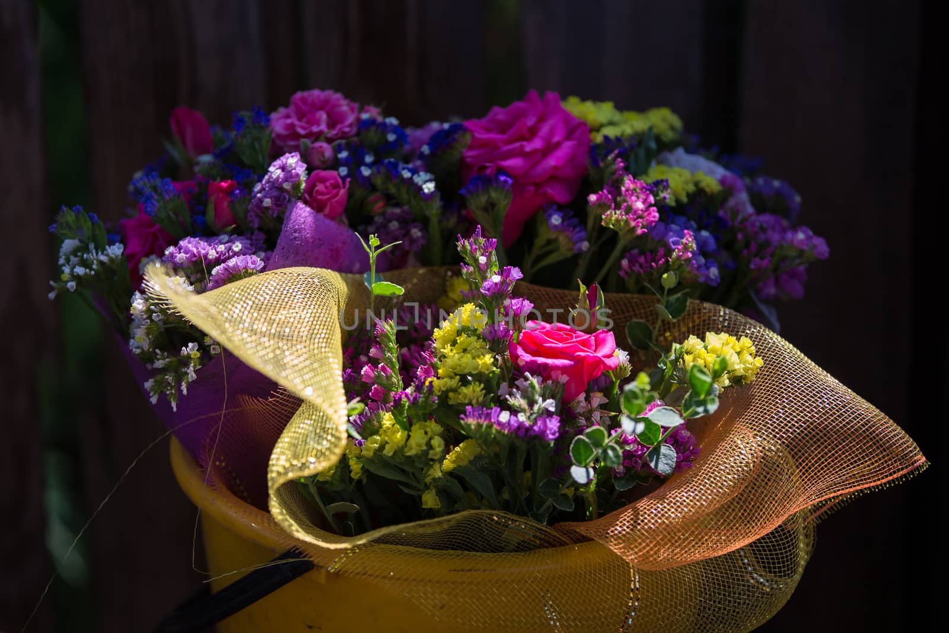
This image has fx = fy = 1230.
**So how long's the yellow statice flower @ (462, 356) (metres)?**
I'd put the yellow statice flower @ (462, 356) at 0.043 metres.

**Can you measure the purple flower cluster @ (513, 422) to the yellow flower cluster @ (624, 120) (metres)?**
The distance is about 0.294 metres.

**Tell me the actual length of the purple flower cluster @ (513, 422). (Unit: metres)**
Approximately 0.040 metres.

